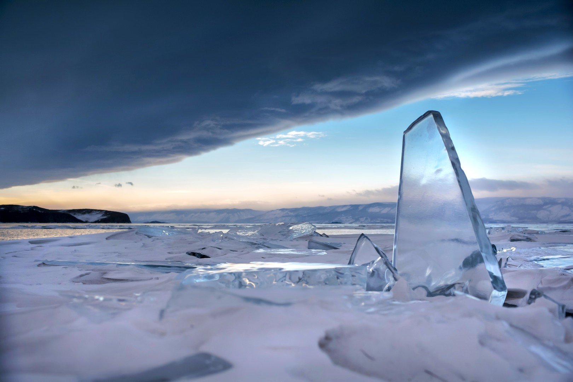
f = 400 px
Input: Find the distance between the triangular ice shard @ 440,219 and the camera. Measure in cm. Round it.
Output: ~152 cm
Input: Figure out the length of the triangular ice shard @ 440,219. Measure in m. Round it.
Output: ~0.67 m
